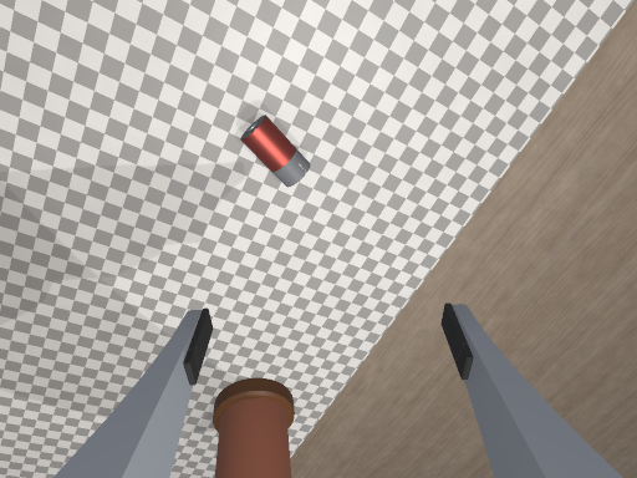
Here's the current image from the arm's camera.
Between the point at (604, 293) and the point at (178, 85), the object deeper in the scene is the point at (604, 293).
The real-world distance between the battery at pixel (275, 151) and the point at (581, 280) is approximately 156.3 cm.
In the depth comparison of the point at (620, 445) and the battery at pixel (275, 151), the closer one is the battery at pixel (275, 151).
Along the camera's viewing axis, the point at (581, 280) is 146.2 cm out.
